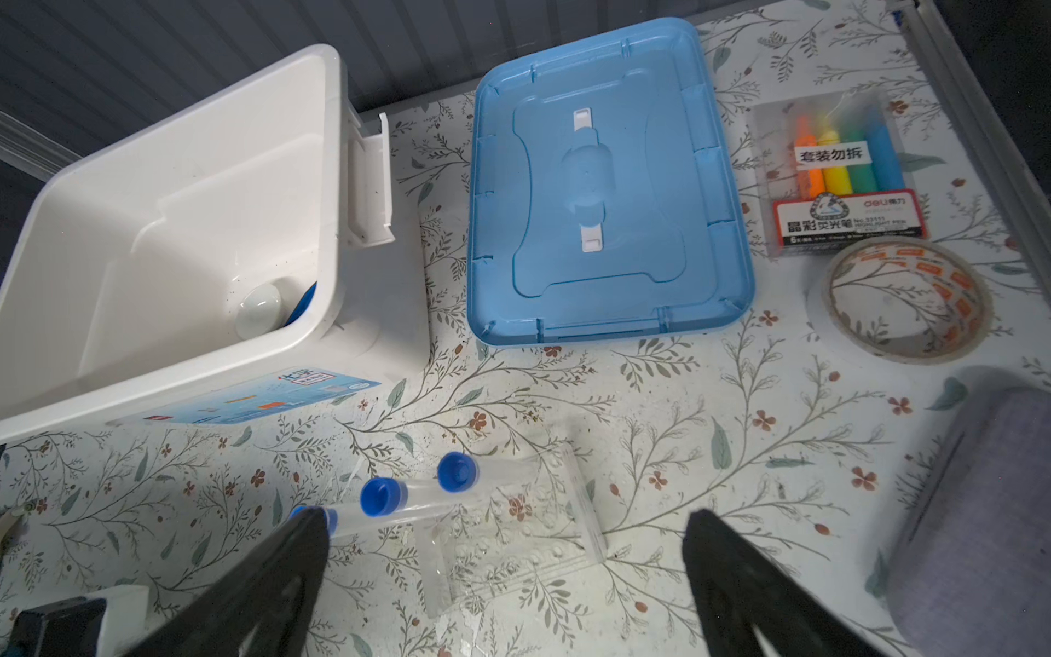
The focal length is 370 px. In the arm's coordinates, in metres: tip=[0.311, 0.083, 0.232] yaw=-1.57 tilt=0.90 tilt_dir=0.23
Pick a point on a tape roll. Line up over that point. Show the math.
Tape roll: at (899, 302)
Spot straight below the gripper: (576, 501)
Offset right in the image ~ 0.244 m
Offset up in the image ~ 0.124 m
Image right, in the arm's axes = (cos(yaw), sin(yaw)) = (cos(-1.57), sin(-1.57)) = (0.001, -1.000)
Image up, in the arm's axes = (-sin(yaw), cos(yaw)) = (1.000, 0.001)
Move = offset right * image right + offset up * image up = 0.244 * (0.001, -1.000) + 0.124 * (1.000, 0.001) = (0.124, -0.244) m
Goal = tip + move = (0.311, 0.083) + (0.124, -0.244) = (0.435, -0.161) m
Length of the move = sqrt(0.124**2 + (-0.244)**2) = 0.274 m
Lined up before moving (within 0.02 m)? 0.274 >= 0.02, so no
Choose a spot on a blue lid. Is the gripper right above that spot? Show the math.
Blue lid: at (607, 245)
Spot straight below the gripper: (576, 501)
Offset right in the image ~ 0.045 m
Offset up in the image ~ 0.204 m
Image right, in the arm's axes = (cos(yaw), sin(yaw)) = (cos(-1.57), sin(-1.57)) = (0.001, -1.000)
Image up, in the arm's axes = (-sin(yaw), cos(yaw)) = (1.000, 0.001)
Move = offset right * image right + offset up * image up = 0.045 * (0.001, -1.000) + 0.204 * (1.000, 0.001) = (0.204, -0.045) m
Goal = tip + move = (0.311, 0.083) + (0.204, -0.045) = (0.515, 0.038) m
Length of the move = sqrt(0.204**2 + (-0.045)**2) = 0.209 m
Lined up (within 0.02 m)? 0.209 >= 0.02, so no
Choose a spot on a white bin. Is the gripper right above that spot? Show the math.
White bin: at (242, 197)
Spot straight below the gripper: (576, 501)
Offset right in the image ~ -0.312 m
Offset up in the image ~ 0.270 m
Image right, in the arm's axes = (cos(yaw), sin(yaw)) = (cos(-1.57), sin(-1.57)) = (0.001, -1.000)
Image up, in the arm's axes = (-sin(yaw), cos(yaw)) = (1.000, 0.001)
Move = offset right * image right + offset up * image up = -0.312 * (0.001, -1.000) + 0.270 * (1.000, 0.001) = (0.270, 0.312) m
Goal = tip + move = (0.311, 0.083) + (0.270, 0.312) = (0.581, 0.395) m
Length of the move = sqrt(0.270**2 + 0.312**2) = 0.413 m
Lined up (within 0.02 m)? 0.413 >= 0.02, so no
